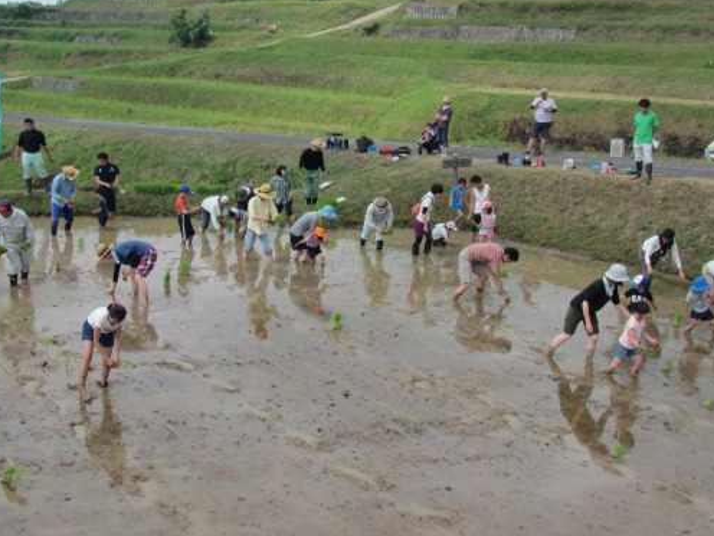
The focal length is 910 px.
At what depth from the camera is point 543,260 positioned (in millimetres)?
18789

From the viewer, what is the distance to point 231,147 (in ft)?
93.4

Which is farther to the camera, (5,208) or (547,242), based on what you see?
(547,242)

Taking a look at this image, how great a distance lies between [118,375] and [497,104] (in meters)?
21.7

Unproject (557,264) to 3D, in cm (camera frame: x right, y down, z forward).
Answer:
(406, -7, 1848)

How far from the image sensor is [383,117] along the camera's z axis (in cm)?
3343

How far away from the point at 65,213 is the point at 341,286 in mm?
7460

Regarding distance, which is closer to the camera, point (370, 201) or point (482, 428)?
point (482, 428)

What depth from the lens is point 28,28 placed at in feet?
217

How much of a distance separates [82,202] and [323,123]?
14.3 metres

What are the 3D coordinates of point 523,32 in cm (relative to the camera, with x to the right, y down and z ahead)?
(786, -1113, 4288)

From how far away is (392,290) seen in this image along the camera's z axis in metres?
16.4

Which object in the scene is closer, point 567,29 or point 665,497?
point 665,497

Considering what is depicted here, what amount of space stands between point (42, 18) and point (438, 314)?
219 ft

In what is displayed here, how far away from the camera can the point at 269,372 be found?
12.3 meters

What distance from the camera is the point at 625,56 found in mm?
36851

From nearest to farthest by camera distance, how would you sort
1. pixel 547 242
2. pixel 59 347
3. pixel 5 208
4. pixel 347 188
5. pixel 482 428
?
pixel 482 428
pixel 59 347
pixel 5 208
pixel 547 242
pixel 347 188

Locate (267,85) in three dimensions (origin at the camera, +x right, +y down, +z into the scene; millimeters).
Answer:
(-4163, -8425, 41974)

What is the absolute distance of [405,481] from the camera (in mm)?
9432

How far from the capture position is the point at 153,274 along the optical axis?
1717 cm

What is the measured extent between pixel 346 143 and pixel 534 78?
11.9 m

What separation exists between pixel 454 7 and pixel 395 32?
3.82m

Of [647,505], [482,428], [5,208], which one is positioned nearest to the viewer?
[647,505]
